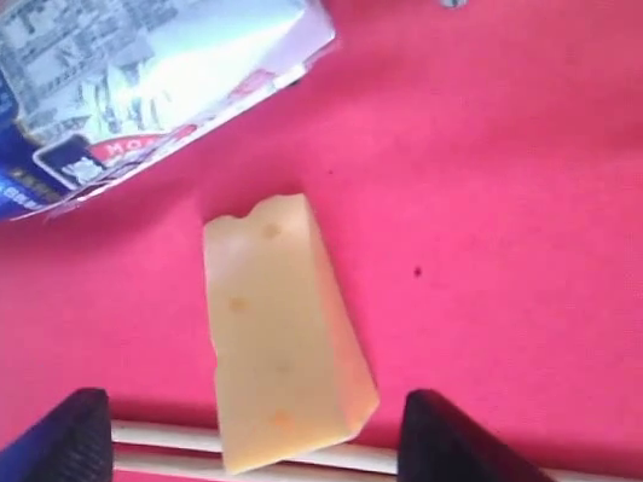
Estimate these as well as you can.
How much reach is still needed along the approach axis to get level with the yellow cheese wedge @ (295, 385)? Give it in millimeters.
27 mm.
